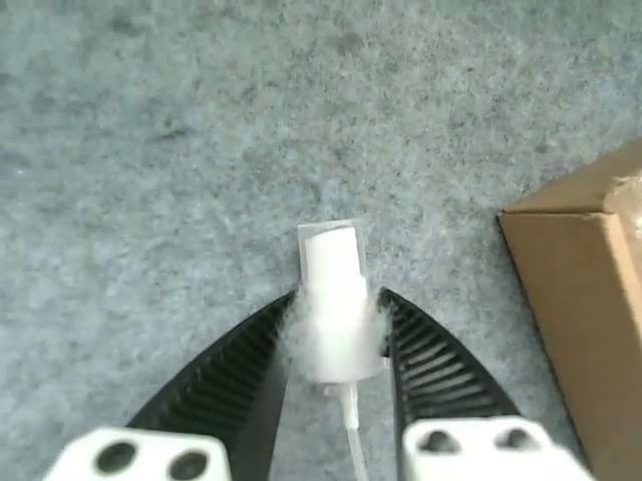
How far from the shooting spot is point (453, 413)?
0.286 ft

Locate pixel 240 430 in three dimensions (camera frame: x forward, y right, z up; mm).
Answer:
(87, -15, -37)

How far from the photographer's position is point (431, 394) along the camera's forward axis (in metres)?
0.091

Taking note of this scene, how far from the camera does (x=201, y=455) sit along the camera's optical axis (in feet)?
0.251

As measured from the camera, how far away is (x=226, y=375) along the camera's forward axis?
0.096 meters

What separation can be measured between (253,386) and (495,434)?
4.8cm

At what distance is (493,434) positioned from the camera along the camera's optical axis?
0.252 feet

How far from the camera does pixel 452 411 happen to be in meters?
0.088

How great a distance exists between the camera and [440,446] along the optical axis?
0.254ft

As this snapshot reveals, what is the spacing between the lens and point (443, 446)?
0.254ft

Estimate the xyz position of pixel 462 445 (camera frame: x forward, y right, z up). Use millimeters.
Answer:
(75, 24, -34)

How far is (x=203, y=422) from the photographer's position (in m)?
0.086

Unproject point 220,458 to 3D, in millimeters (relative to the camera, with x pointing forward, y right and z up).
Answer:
(76, -17, -37)
